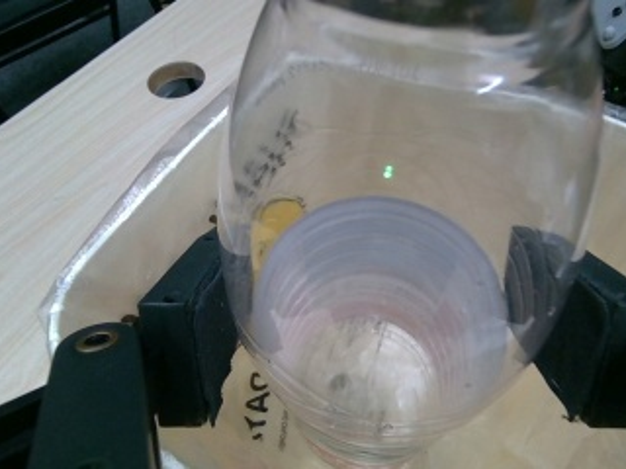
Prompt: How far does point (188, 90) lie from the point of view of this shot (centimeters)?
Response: 37.9 centimeters

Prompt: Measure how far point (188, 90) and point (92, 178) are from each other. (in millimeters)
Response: 114 millimeters

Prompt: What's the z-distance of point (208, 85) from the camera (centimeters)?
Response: 37.8 centimeters

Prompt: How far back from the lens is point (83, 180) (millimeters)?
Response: 326 millimeters

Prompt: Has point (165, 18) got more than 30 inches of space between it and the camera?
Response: no

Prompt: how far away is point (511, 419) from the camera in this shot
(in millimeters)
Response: 220 millimeters

